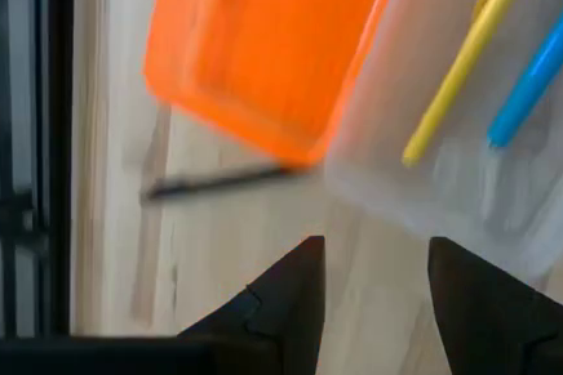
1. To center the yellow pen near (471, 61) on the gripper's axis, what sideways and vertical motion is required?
Go 5.9 centimetres right and 4.2 centimetres up.
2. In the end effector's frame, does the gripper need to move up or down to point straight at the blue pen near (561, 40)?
You'd move up.
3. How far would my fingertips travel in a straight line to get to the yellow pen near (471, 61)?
About 15.9 centimetres from the yellow pen near (471, 61).
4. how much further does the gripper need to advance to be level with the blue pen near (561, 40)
Estimated 12.4 centimetres.
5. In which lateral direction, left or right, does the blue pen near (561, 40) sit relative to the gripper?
Going by the photo, right.
